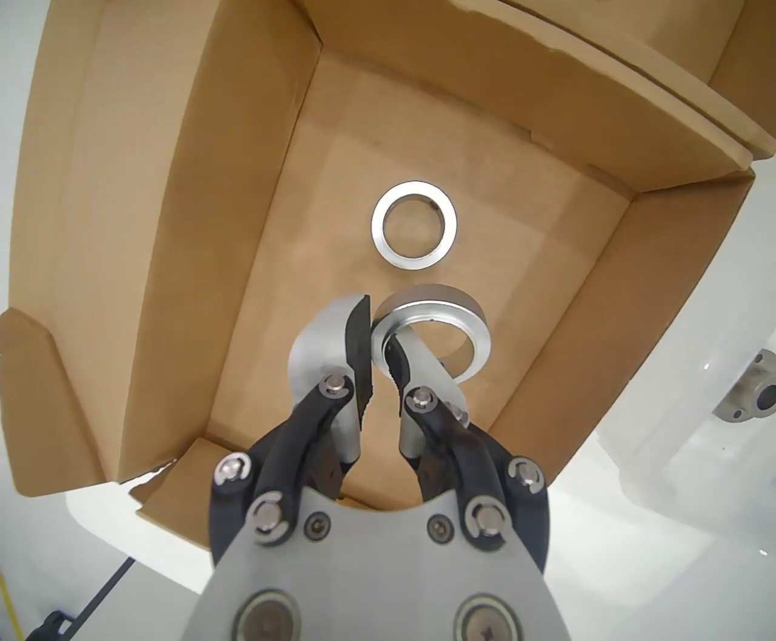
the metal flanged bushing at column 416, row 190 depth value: 16.2 cm
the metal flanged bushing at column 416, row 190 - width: 4.9 cm
